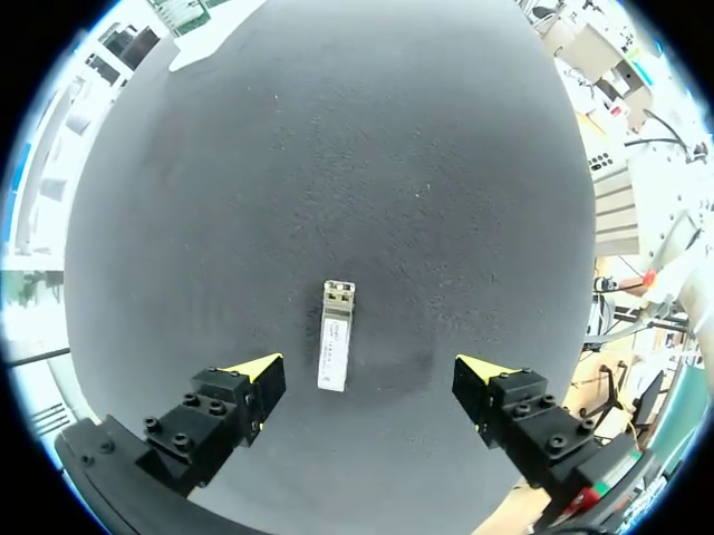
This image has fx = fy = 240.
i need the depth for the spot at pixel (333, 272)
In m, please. 0.114 metres
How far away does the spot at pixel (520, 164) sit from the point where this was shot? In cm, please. 11.6 centimetres
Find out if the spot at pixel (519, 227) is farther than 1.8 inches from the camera yep
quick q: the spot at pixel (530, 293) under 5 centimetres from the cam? nope
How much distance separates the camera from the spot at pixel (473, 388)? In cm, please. 8.1 centimetres
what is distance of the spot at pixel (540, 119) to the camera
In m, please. 0.117 metres
